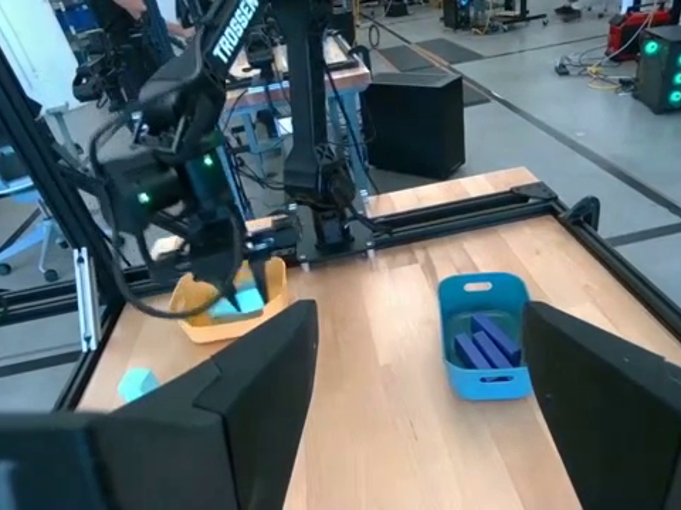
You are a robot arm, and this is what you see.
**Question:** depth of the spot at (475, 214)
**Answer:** 76.0 centimetres

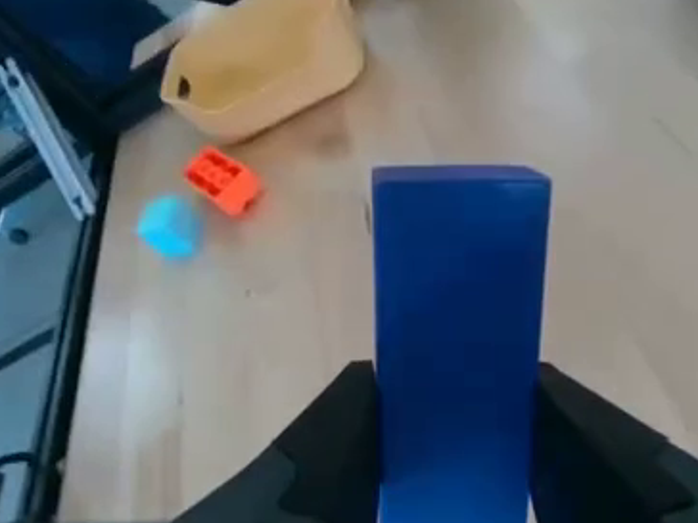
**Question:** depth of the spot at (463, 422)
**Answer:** 9.3 centimetres

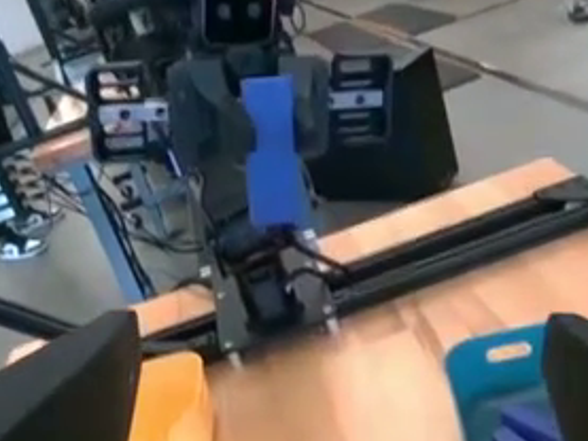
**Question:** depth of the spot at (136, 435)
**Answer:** 63.7 centimetres

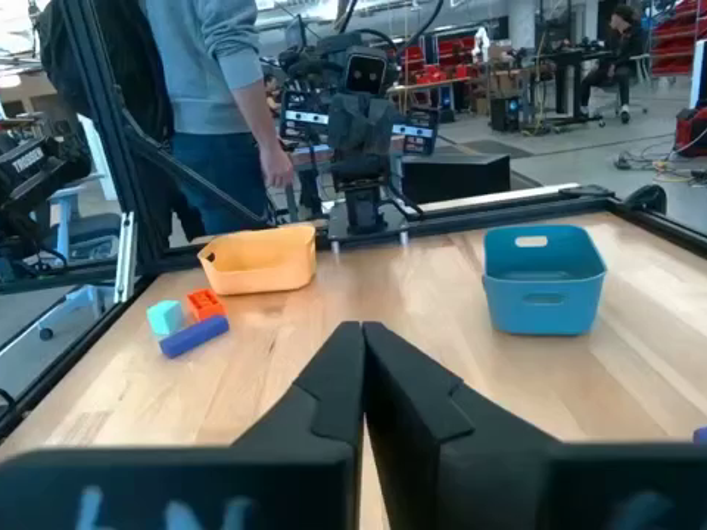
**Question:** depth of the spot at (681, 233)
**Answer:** 58.9 centimetres

